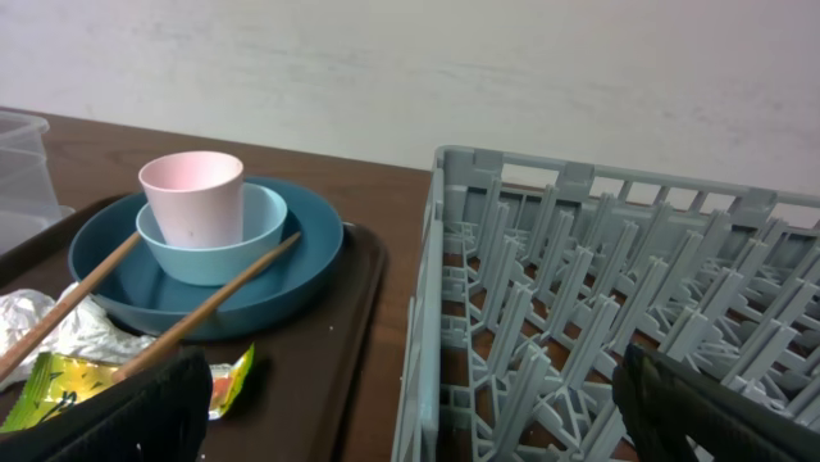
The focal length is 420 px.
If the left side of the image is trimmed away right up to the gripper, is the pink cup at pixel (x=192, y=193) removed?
Yes
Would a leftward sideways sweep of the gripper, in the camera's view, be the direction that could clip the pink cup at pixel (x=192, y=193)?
Yes
